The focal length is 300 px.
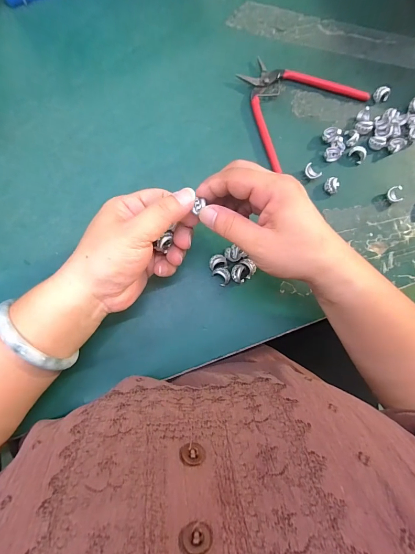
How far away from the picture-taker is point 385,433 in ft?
0.604

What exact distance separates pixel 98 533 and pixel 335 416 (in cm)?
13.9

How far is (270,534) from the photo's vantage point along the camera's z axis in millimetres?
137

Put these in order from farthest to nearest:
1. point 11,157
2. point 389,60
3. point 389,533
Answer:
point 389,60 > point 11,157 > point 389,533

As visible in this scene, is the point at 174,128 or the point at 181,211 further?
the point at 174,128

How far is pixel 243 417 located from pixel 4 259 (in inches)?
10.05

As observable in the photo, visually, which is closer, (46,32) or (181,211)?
(181,211)

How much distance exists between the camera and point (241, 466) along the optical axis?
0.535ft

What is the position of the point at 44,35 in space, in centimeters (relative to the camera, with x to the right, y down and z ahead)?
(-17.4, -25.9, 32.5)

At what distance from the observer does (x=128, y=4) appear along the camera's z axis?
34.1cm

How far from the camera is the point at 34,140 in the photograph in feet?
1.012

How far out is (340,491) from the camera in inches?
5.84

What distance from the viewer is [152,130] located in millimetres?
320

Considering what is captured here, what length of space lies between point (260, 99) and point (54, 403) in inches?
14.28

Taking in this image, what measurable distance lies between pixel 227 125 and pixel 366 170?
16.0cm

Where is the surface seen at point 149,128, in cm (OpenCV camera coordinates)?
(-6.2, -15.6, 32.0)

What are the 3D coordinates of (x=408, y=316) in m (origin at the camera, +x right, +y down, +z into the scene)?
(0.151, 0.029, 0.227)

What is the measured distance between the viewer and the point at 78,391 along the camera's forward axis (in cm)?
26.5

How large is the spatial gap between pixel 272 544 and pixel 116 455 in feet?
0.283

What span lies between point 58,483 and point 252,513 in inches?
3.81

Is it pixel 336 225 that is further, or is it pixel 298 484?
pixel 336 225

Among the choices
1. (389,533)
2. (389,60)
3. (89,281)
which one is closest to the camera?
(389,533)

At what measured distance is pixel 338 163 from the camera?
1.095 feet
